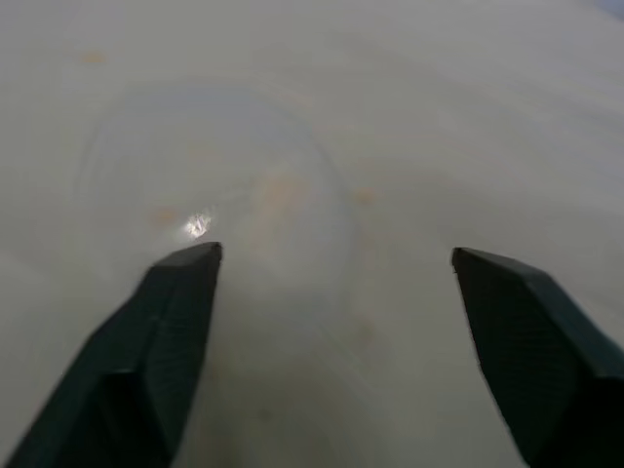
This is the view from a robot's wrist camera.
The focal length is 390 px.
Need to know the nearer one: the spot at (160, 444) or the spot at (208, 294). Reply in plain English.
The spot at (160, 444) is the nearer one.

which is deeper the spot at (218, 250) or the spot at (169, 292)
Reply in plain English.
The spot at (218, 250) is farther.

From the spot at (218, 250), how far is the spot at (208, 294)? Reply in plain English.
Approximately 0.015 m.

Q: distance between the spot at (184, 420) and the spot at (169, 445)? Reply in plain English.
Somewhere around 0.006 m.

Say the depth of the spot at (541, 446). Reply in plain English.
I'd estimate 0.066 m.

How far away from the viewer does the spot at (169, 445) sit? Reply in plain English.
About 0.065 m.

What's the z-distance of the spot at (184, 420) from the camera? Reply in plain English.
Looks like 0.071 m.

